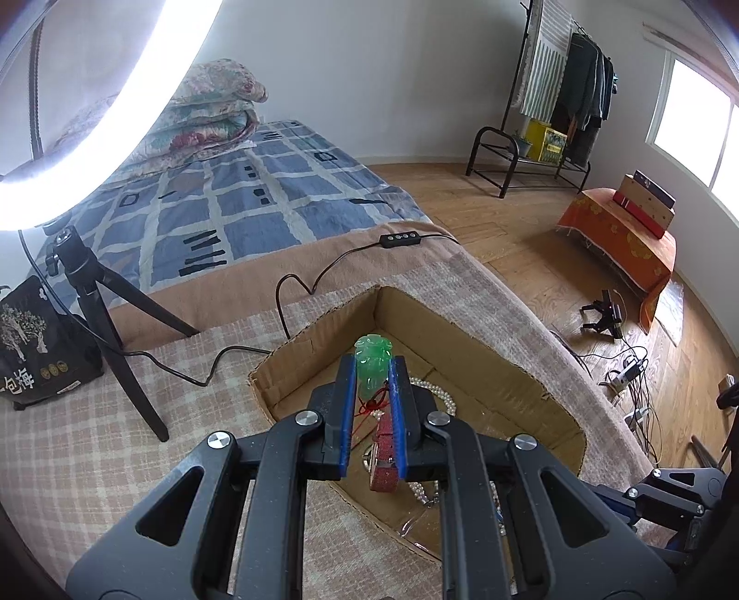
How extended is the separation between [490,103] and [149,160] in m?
2.076

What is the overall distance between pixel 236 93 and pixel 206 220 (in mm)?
445

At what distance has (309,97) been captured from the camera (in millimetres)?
1141

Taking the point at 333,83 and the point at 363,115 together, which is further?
the point at 363,115

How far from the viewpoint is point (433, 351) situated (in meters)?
0.280

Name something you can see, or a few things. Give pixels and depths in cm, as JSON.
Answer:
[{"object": "red watch", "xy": [383, 455], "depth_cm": 17.0}, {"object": "cardboard box", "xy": [454, 351], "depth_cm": 26.4}, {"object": "green pendant", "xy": [372, 365], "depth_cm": 11.7}]

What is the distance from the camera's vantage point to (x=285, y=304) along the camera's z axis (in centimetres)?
32.8

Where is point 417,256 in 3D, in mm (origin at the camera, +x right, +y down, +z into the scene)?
(71, -53, 426)

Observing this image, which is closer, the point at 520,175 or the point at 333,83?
the point at 333,83

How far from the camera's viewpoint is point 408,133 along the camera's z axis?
155.1cm

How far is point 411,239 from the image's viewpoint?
1.462ft

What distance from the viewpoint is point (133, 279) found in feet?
1.113

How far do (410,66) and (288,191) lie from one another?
1.286 meters

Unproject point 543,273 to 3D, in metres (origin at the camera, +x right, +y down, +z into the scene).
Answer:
(0.719, -0.078, 1.029)

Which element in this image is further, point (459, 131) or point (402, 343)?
point (459, 131)

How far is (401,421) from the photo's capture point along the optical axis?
0.078m

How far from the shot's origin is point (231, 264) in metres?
0.390

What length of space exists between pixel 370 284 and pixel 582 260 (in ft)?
4.512
